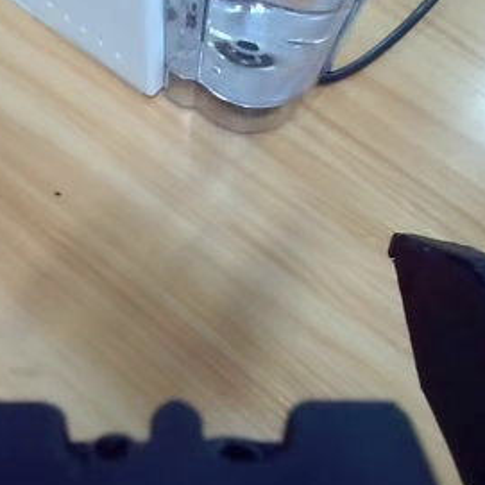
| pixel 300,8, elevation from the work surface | 8.7 centimetres |
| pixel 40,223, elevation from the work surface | 0.0 centimetres |
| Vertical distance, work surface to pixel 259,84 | 4.0 centimetres |
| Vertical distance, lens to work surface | 25.8 centimetres |
